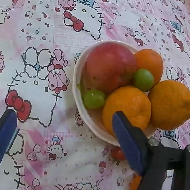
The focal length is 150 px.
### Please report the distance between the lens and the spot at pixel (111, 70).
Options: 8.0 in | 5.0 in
8.0 in

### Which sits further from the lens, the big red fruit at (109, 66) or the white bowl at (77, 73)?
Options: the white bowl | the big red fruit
the white bowl

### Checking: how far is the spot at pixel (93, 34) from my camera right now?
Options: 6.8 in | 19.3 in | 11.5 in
11.5 in

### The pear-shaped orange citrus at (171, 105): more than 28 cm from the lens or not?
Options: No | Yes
No

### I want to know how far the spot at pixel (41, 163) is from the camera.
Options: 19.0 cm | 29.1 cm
19.0 cm

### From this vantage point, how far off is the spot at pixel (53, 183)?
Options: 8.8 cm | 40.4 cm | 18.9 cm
18.9 cm

